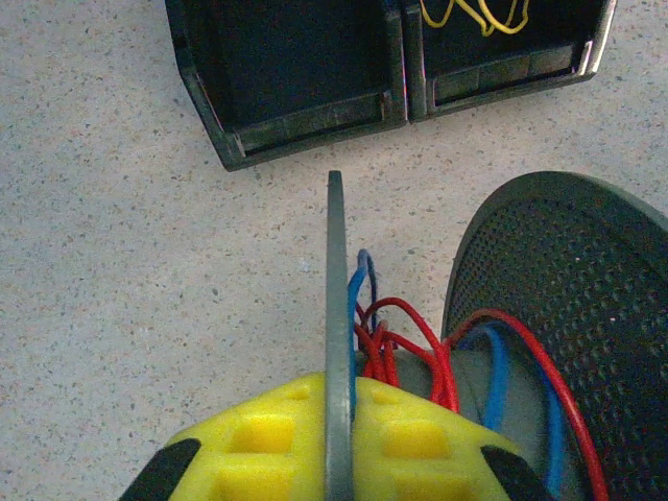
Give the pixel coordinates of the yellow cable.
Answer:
(475,14)

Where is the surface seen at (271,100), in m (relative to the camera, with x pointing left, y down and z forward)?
(0.044, -0.106, 0.287)

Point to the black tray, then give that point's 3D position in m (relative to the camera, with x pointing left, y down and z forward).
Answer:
[314,141], at (0.012, -0.068, 0.256)

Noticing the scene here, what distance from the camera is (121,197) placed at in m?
0.29

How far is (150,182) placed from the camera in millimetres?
289

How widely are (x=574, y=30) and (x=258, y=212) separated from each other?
9.05 inches

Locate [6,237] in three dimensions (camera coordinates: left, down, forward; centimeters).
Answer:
(23.6, -0.9, 29.0)

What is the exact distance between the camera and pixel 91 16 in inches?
11.97

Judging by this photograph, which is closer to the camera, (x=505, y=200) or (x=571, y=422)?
(x=571, y=422)

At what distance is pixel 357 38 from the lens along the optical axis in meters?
0.29

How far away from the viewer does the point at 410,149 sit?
282 millimetres

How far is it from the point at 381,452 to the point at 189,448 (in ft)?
0.10

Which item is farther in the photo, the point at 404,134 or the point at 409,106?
the point at 404,134

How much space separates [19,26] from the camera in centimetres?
30.6

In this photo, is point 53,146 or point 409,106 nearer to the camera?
point 409,106

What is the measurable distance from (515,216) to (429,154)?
0.16m

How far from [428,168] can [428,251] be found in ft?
0.19

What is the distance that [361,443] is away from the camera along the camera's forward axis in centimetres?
6.3

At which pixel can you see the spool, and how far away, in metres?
(564,314), 0.110 metres

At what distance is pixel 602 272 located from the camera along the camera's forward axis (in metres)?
0.10
